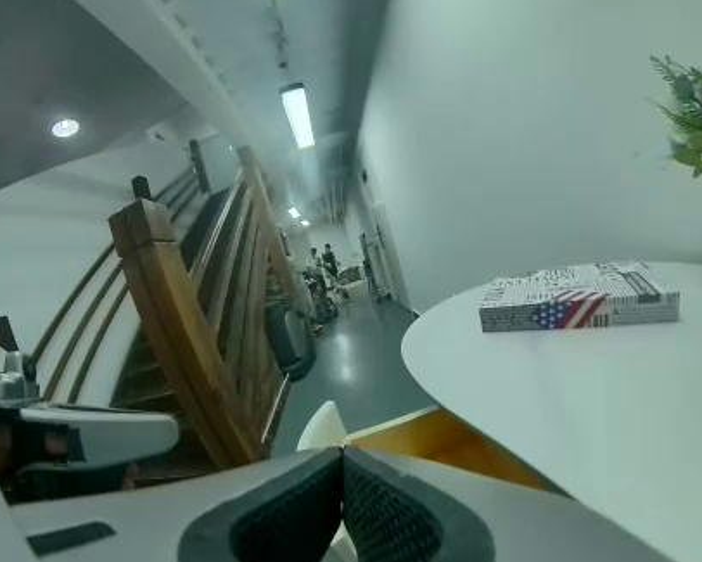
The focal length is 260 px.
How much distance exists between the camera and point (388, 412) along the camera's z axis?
135.2 cm

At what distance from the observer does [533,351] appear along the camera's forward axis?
9.85 inches

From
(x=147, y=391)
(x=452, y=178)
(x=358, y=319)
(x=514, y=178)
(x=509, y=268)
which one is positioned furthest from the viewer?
(x=358, y=319)

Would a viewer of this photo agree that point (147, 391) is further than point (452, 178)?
Yes

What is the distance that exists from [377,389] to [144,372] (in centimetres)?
174.2

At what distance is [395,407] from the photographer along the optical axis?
1380mm

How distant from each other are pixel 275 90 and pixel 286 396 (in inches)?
108.39

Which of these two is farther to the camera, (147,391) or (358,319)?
(358,319)

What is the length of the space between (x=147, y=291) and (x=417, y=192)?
1.654 m

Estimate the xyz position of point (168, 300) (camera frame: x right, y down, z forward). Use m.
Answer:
(-0.581, 0.045, 0.728)

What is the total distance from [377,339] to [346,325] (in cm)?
88.6

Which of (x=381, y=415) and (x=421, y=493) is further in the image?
(x=381, y=415)

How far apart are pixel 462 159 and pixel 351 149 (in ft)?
9.380

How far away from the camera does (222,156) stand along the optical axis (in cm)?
458.4

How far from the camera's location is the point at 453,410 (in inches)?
8.08

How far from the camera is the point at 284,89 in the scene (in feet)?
5.957

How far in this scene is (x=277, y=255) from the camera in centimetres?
273.1

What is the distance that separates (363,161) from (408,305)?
1813 mm

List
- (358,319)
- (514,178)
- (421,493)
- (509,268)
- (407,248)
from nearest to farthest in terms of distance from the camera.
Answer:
(421,493) → (514,178) → (509,268) → (407,248) → (358,319)

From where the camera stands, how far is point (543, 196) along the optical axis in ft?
2.278

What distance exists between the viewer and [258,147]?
2.865m

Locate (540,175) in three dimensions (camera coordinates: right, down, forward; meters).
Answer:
(0.567, -0.335, 0.681)

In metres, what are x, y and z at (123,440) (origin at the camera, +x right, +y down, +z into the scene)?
(-0.138, 0.090, 0.106)
